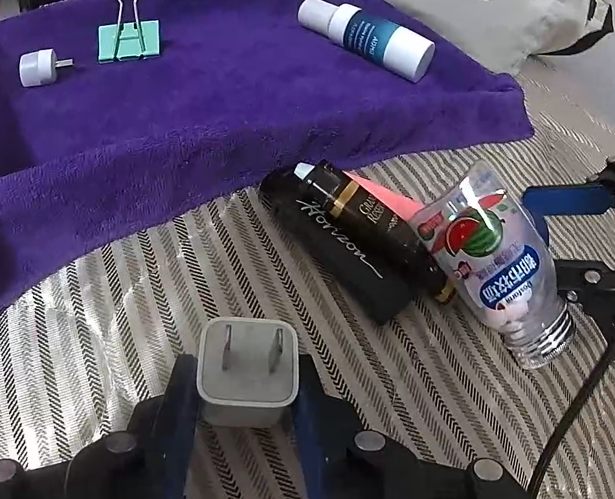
* **closest to lens, the surface at (559, 164) or the surface at (289, 159):** surface at (289, 159)
* **the surface at (175, 215) distance from viewpoint (metres):** 0.158
* **larger camera distance the surface at (107, 156) or the surface at (535, 152):** surface at (535, 152)
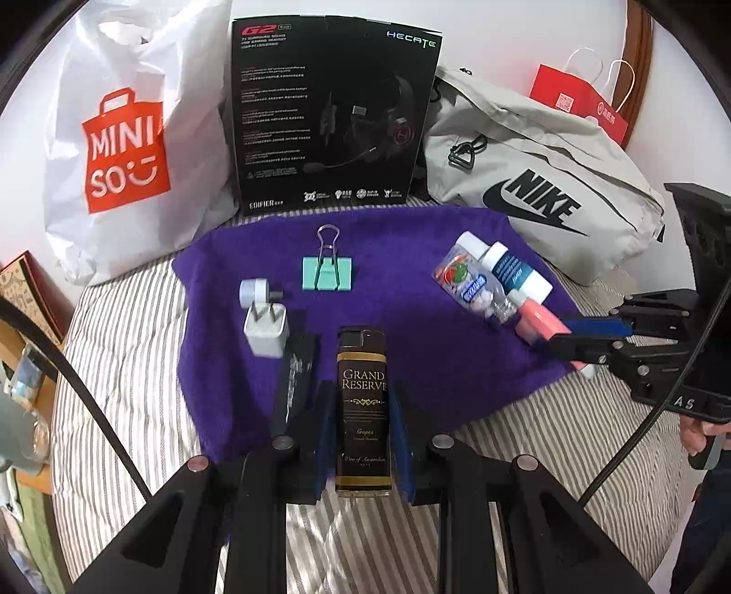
* **closest to lens, the surface at (322, 291) or the surface at (410, 257):** surface at (322, 291)
* **the surface at (291, 308) distance from viewpoint (metres):** 0.222
* **larger camera distance the surface at (256, 462) or the surface at (305, 325):** surface at (305, 325)
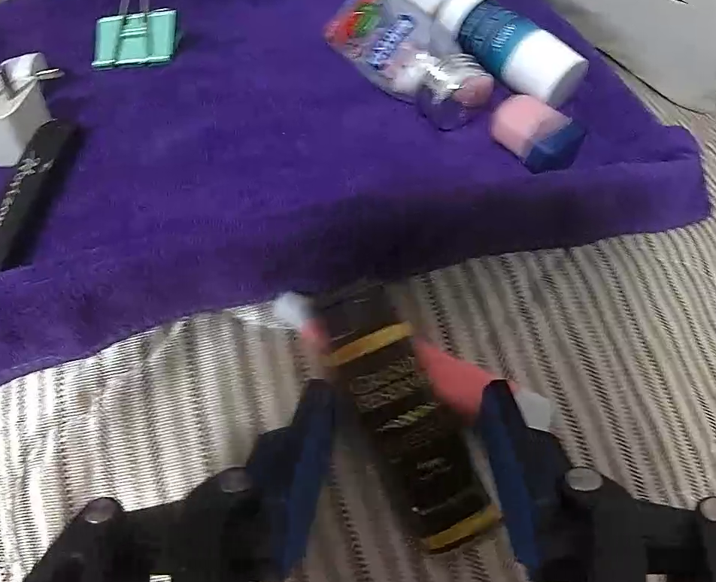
* **closest to lens, the surface at (202, 365) or the surface at (302, 67):** surface at (202, 365)
* **the surface at (516, 528) distance from viewpoint (metres):** 0.076
* **larger camera distance the surface at (677, 331) or the surface at (61, 360):** surface at (677, 331)
